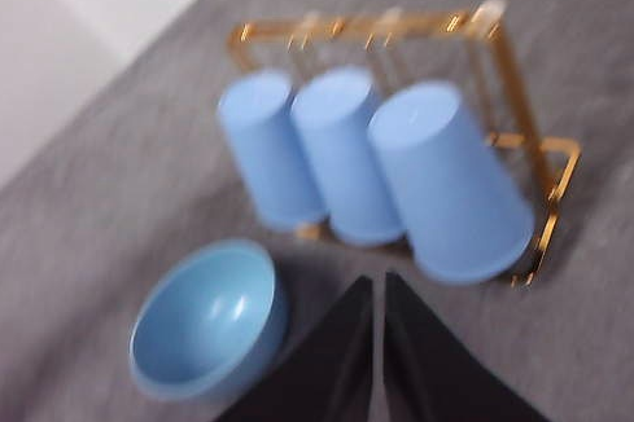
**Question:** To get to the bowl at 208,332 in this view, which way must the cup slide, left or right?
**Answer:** left

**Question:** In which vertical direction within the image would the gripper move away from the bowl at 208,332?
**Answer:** up

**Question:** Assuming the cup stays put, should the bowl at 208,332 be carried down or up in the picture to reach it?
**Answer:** up

